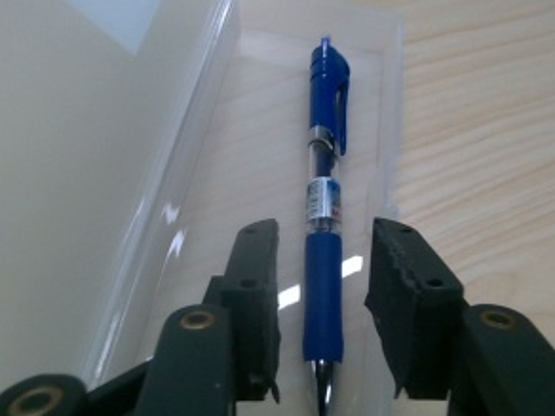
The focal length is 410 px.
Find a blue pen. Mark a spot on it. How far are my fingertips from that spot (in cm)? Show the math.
Where the fingertips would meet: pixel (320, 255), depth: about 11.4 cm
Blue pen: pixel (322, 339), depth: about 11.6 cm
Forward = object depth - fingertip depth = 11.6 - 11.4 = 0.2 cm
Right of the fingertips: about 0.1 cm
Down from the fingertips: about 2.4 cm
Straight-line distance = sqrt(forward^2 + right^2 + down^2) = sqrt(0.2^2 + 0.1^2 + 2.4^2) = 2.4 cm
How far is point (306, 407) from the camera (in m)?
0.12
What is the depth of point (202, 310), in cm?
7.2
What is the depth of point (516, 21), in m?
0.21
